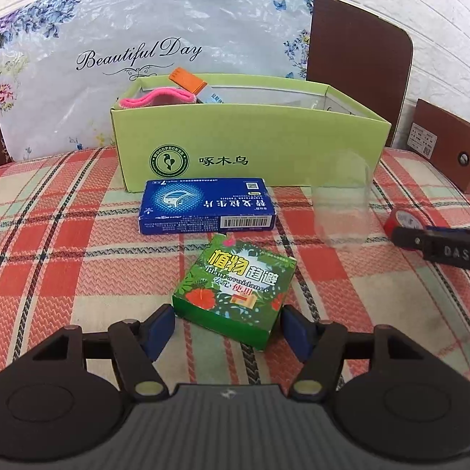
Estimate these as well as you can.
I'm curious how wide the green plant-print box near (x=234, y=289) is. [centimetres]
6 cm
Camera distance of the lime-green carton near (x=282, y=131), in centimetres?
22 cm
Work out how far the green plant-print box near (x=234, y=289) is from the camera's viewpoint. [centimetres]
15 cm
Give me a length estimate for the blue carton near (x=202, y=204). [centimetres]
11 cm
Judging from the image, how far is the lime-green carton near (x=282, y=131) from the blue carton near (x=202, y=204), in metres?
0.10 m
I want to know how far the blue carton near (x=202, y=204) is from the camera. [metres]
0.21 m
